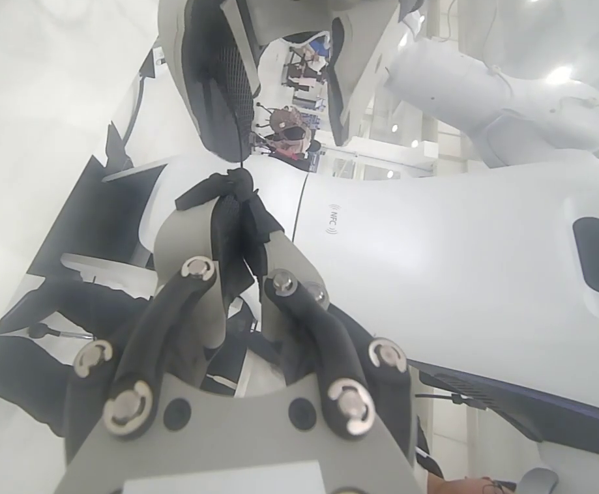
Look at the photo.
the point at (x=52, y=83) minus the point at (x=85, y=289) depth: -24.3 in
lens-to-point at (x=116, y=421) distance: 2.2 in
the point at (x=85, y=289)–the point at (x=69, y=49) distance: 32.2 in
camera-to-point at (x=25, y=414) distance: 45.8 in
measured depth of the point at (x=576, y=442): 13.5 in
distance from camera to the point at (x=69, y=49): 7.4 in
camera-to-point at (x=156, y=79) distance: 56.0 in
